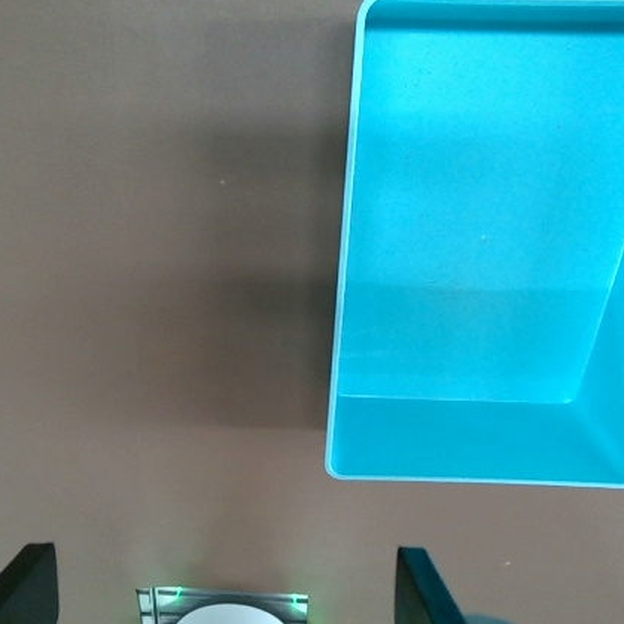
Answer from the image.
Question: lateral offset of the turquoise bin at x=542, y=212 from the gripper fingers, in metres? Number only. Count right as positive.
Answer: 0.221

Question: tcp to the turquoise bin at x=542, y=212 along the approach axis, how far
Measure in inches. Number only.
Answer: 11.3

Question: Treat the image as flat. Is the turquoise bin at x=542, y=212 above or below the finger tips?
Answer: above

